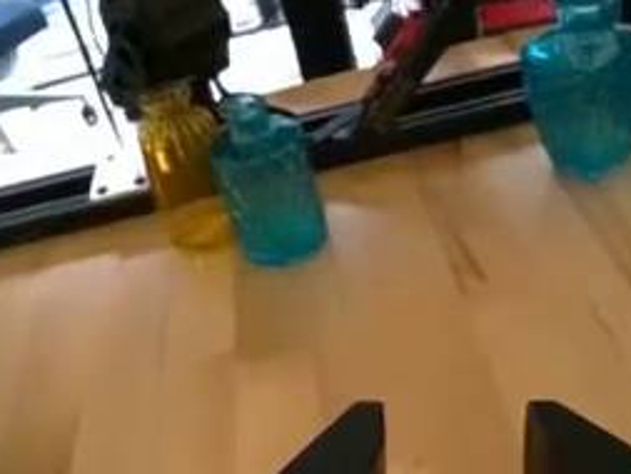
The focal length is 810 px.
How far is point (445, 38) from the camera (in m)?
0.593
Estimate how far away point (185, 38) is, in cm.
54.9
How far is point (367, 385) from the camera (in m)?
0.443
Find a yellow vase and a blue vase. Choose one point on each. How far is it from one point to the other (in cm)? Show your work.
Yellow vase: at (178, 120), depth ≈ 53.6 cm
Blue vase: at (587, 61), depth ≈ 51.0 cm
Gap across the image ≈ 26.7 cm
Depth gap = 53.6 - 51.0 = 2.6 cm
Straight-line distance = sqrt(gap across the image^2 + depth gap^2) = sqrt(26.7^2 + 2.6^2) = 26.8 cm
